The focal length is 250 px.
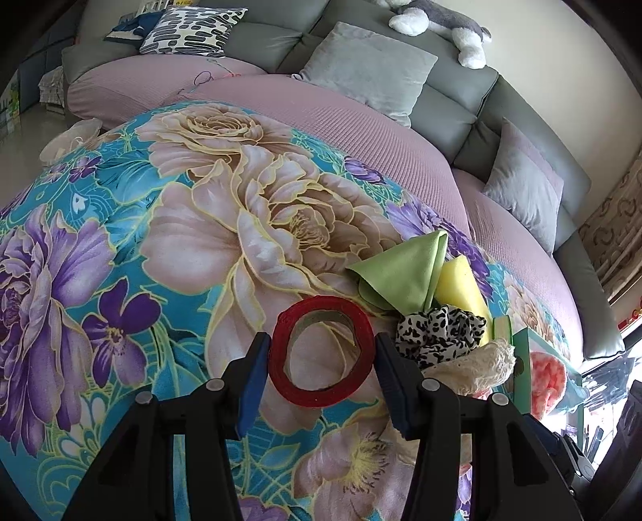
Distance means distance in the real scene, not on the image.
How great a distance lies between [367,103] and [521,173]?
564 millimetres

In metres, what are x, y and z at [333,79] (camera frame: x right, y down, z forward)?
(0.040, -0.594, 0.571)

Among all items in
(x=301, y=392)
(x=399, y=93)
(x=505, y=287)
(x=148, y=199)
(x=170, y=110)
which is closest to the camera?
(x=301, y=392)

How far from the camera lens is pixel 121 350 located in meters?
0.114

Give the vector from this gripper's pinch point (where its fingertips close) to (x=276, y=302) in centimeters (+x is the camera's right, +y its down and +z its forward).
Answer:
(-3.2, -1.5, 4.8)

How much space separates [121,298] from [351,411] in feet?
0.588

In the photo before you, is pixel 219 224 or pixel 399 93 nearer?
pixel 219 224

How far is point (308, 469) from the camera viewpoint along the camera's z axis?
4.71 inches

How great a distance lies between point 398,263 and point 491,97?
1.083 m

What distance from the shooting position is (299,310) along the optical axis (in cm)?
12.3

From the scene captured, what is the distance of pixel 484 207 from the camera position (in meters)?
0.556

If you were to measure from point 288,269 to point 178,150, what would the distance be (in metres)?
0.189

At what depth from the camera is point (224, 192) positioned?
0.209 metres

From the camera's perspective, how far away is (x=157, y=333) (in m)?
0.129

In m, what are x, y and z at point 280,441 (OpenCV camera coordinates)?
(-0.025, 0.103, 0.127)

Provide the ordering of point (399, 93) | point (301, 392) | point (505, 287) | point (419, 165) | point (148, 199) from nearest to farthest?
point (301, 392), point (148, 199), point (505, 287), point (419, 165), point (399, 93)

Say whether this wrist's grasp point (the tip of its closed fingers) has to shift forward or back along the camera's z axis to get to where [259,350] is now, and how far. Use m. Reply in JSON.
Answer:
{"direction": "back", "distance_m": 0.030}

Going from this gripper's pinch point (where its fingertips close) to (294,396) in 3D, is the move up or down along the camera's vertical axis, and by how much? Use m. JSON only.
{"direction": "down", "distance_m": 0.019}

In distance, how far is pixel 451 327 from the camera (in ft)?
0.552

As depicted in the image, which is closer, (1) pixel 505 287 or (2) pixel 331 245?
(2) pixel 331 245

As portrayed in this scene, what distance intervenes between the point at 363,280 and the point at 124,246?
0.205 metres

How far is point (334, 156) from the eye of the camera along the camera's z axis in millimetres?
331

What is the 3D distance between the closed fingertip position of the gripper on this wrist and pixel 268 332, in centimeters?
5.0

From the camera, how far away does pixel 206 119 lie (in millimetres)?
272

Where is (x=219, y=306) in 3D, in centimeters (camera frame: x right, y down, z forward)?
(-7.0, 2.1, 16.0)

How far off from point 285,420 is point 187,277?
11.9cm

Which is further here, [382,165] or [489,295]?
[382,165]
